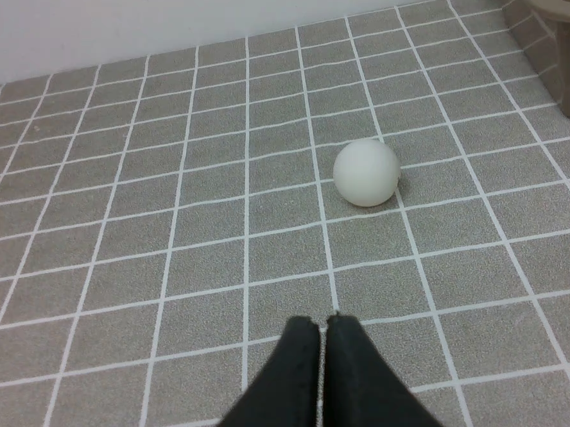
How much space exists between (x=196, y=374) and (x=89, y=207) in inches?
6.75

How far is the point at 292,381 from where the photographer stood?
8.8cm

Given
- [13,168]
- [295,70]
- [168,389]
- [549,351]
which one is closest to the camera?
[549,351]

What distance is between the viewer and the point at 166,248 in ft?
1.177

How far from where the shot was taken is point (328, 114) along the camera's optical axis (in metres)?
0.438

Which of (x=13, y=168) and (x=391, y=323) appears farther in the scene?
(x=13, y=168)

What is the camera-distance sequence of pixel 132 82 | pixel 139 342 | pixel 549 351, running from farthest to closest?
pixel 132 82 > pixel 139 342 > pixel 549 351

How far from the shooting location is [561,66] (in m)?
0.347

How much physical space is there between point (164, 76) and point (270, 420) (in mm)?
493

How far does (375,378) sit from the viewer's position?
0.089m

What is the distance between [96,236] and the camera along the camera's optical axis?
381 mm

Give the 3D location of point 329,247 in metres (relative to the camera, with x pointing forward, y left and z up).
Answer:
(0.333, -0.026, -0.020)

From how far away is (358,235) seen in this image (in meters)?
0.336

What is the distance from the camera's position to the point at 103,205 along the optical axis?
1.323ft

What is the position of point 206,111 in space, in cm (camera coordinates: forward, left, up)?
(47.5, 6.4, 8.3)

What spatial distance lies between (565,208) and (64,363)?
0.933 feet

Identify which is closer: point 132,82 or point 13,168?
point 13,168

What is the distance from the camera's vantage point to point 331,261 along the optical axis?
325 millimetres

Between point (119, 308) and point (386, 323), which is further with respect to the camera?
point (119, 308)

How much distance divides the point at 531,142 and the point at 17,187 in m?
0.365

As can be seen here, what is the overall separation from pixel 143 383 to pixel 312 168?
17.8cm

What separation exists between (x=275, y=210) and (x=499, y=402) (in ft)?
0.579

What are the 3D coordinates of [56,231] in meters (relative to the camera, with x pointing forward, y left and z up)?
(0.392, 0.151, -0.012)
